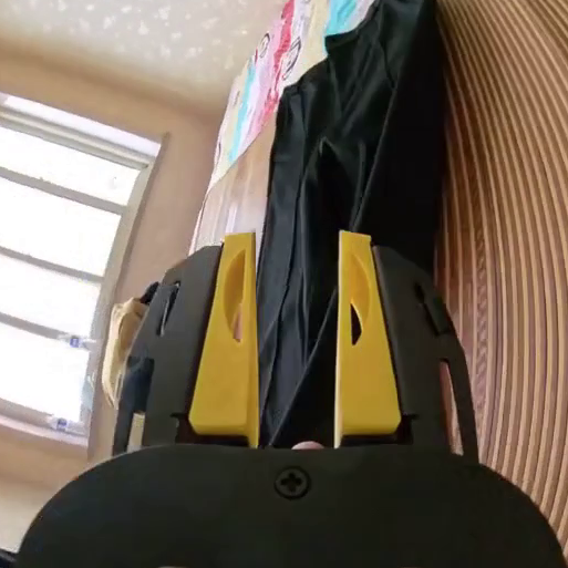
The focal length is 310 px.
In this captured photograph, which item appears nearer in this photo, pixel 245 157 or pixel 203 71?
pixel 245 157

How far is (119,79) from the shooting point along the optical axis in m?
1.610

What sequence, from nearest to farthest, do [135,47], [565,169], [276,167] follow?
1. [565,169]
2. [276,167]
3. [135,47]

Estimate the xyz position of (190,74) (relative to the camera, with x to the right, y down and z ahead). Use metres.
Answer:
(-0.585, -1.256, 1.559)

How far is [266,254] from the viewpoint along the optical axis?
61.5 cm

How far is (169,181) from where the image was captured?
182.7 centimetres

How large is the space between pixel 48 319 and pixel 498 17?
227.3cm

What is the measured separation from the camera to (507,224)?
219 millimetres

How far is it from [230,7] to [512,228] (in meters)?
1.611

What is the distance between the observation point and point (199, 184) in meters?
1.901

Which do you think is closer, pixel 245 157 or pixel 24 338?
pixel 245 157

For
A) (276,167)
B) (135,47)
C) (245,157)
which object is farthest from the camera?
(135,47)

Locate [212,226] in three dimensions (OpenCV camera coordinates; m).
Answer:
(-0.274, -0.214, 1.138)

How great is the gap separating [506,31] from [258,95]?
1.023 metres

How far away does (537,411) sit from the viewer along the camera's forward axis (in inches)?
6.81

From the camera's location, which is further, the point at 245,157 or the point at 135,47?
the point at 135,47

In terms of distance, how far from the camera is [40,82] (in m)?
1.430

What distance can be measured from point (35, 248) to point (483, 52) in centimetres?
228.1

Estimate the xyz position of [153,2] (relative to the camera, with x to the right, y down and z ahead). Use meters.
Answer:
(-0.692, -1.396, 1.066)

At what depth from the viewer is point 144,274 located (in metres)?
1.755

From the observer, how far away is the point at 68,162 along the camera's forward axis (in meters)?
1.755

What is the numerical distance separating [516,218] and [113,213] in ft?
7.122

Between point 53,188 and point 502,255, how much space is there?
2351 mm
